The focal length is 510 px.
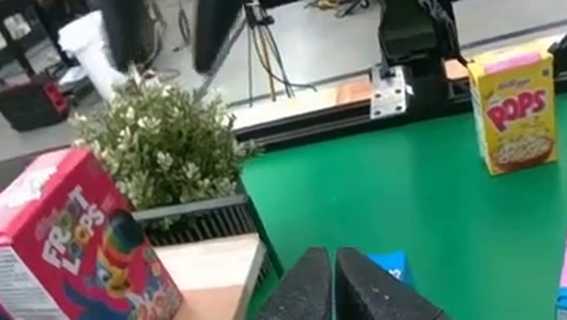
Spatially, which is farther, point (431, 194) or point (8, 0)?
point (8, 0)

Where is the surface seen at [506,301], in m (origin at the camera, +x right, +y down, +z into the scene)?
(0.187, 0.119, 0.425)

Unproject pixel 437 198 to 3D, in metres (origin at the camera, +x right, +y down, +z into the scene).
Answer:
(0.170, 0.043, 0.563)

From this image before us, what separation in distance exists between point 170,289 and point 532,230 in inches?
13.60

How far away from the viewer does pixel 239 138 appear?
83.1 centimetres

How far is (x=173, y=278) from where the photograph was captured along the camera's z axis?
35.7cm

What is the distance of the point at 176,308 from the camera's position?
32.9 centimetres

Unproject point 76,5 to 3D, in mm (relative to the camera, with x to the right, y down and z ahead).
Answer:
(-1773, -1321, 4441)

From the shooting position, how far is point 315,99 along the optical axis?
2.823 ft

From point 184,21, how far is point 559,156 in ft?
14.666

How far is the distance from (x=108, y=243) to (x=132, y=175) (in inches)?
6.21

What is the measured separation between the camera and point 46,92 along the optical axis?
3.805m

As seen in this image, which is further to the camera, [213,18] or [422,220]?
[422,220]

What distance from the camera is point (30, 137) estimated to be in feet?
12.616

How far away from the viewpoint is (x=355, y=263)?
0.095m

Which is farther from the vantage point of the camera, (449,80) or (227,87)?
(227,87)

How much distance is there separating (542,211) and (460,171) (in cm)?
11.2

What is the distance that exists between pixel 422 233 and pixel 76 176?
0.366 meters

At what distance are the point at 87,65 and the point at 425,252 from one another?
376.6 centimetres

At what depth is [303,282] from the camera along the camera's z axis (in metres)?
0.085

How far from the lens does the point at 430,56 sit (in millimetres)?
683

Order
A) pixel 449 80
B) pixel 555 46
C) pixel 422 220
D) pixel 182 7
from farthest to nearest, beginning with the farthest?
1. pixel 182 7
2. pixel 449 80
3. pixel 555 46
4. pixel 422 220

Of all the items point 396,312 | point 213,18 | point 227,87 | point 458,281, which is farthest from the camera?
point 227,87
